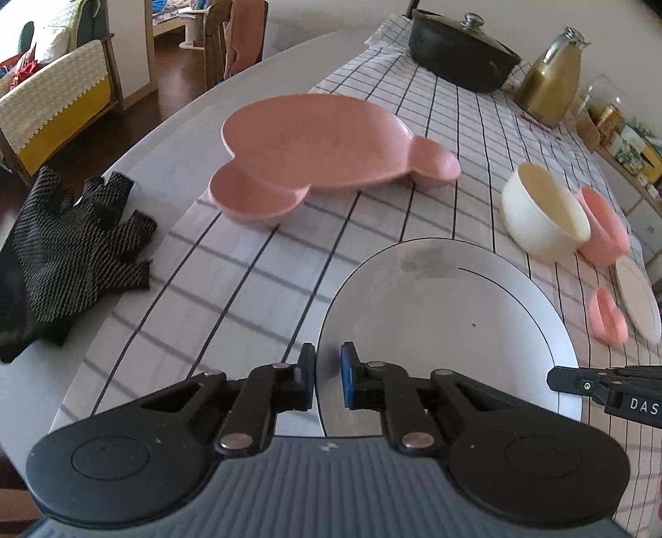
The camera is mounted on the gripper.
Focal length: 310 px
Check whether the distance from the camera to the surface at [121, 250] exceeds 3.5 inches.
Yep

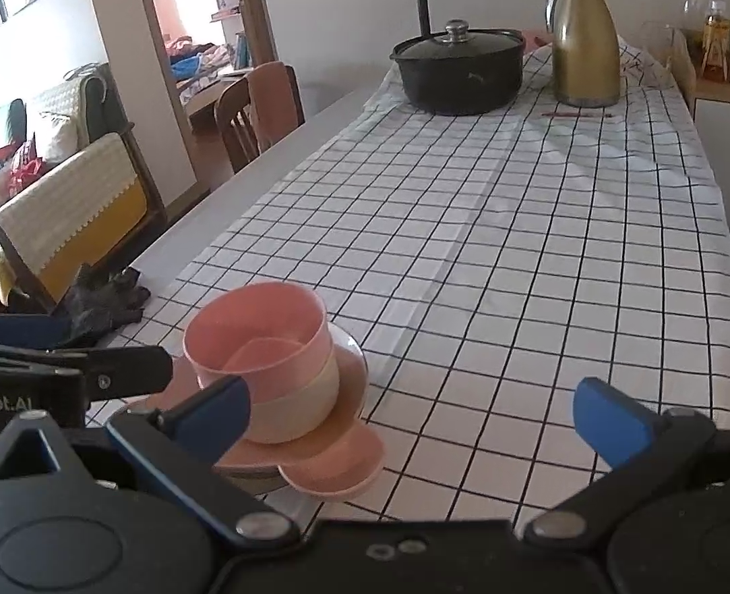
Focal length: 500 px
Check whether the distance from the camera to the surface at [460, 417] exceeds 31 inches.
Nope

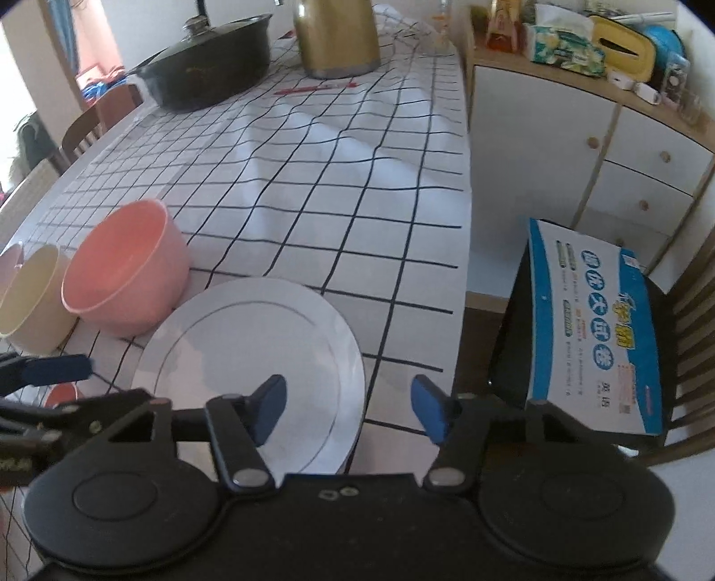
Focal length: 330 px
Check whether the distance from the camera to the surface at [561, 185] exceeds 55 inches.
Nope

